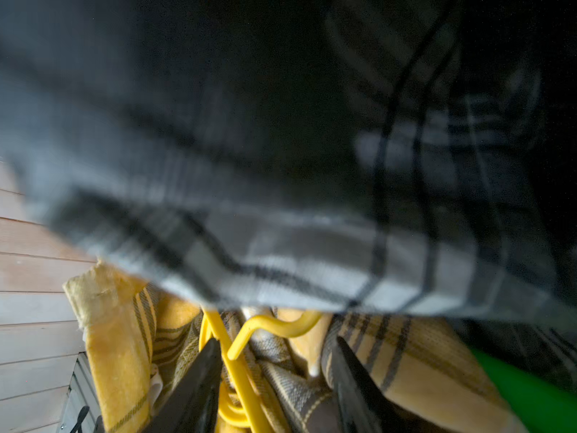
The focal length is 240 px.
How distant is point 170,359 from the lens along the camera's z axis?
6.39 inches

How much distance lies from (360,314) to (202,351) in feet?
0.235

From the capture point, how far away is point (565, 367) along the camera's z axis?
96 mm

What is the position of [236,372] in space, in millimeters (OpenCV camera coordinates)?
(-28, 79, 131)

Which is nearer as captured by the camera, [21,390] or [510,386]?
[510,386]

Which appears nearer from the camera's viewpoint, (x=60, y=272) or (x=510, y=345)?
(x=510, y=345)

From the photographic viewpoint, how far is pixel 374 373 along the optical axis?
10.6cm

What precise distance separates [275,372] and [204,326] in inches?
2.11

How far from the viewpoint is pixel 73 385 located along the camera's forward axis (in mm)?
569

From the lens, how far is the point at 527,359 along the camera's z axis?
99 mm

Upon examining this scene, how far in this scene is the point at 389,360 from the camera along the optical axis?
0.343 ft

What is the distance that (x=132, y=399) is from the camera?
5.54 inches

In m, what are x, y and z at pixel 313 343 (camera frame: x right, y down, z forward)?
(0.012, 0.060, 0.123)

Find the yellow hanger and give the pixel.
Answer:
(242, 380)

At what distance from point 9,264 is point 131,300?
0.599 metres

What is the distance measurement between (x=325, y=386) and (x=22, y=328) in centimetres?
74.5

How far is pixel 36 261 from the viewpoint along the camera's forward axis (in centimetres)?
52.4

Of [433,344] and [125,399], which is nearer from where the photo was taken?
[433,344]
